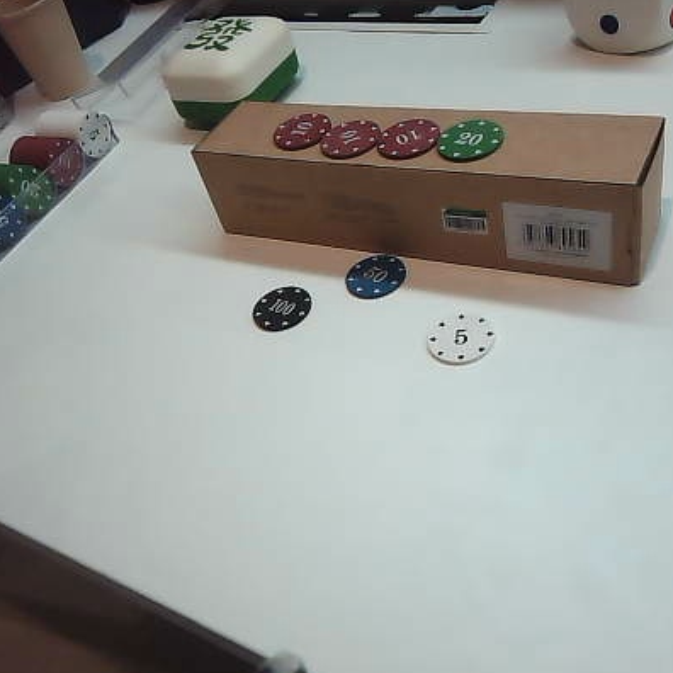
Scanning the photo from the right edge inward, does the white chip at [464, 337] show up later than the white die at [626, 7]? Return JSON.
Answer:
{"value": "yes"}
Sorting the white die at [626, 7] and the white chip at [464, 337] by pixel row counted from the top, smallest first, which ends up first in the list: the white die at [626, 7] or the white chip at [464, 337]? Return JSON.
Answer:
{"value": "the white die"}
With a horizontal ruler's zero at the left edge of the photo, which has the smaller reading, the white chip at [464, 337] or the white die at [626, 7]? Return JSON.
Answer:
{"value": "the white chip"}
